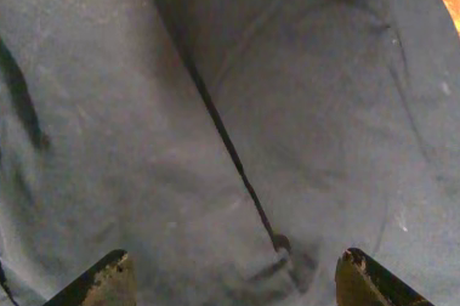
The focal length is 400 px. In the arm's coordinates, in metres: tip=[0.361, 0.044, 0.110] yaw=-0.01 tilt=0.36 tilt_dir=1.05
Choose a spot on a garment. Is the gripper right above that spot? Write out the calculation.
Garment: at (165, 85)
Where the gripper would land: (195, 164)
Offset right in the image ≈ -0.014 m
Offset up in the image ≈ 0.041 m
Image right, in the arm's axes = (cos(yaw), sin(yaw)) = (cos(-0.01), sin(-0.01)) = (1.000, -0.010)
Image up, in the arm's axes = (-sin(yaw), cos(yaw)) = (0.010, 1.000)
Move = offset right × image right + offset up × image up = -0.014 × (1.000, -0.010) + 0.041 × (0.010, 1.000) = (-0.014, 0.041) m
Goal = tip + move = (0.361, 0.044) + (-0.014, 0.041) = (0.347, 0.085) m
Distance to move = √((-0.014)² + 0.041²) = 0.043 m
Lined up (within 0.02 m)? 0.043 ≥ 0.02, so no
